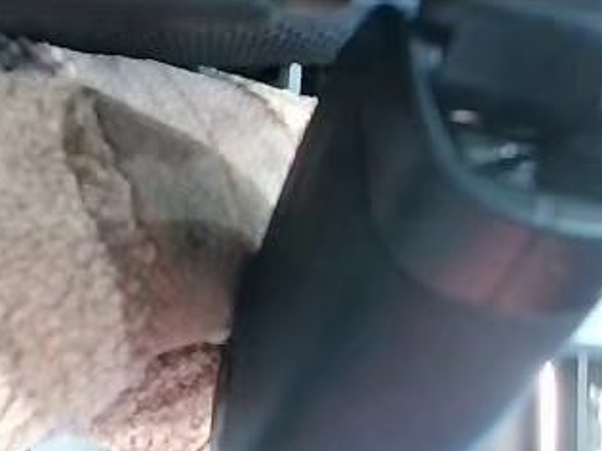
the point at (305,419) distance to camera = 0.076 m
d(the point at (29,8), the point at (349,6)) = 0.036 m
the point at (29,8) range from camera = 0.061 m
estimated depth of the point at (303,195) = 0.071 m
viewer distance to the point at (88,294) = 0.075 m
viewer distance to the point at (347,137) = 0.064 m
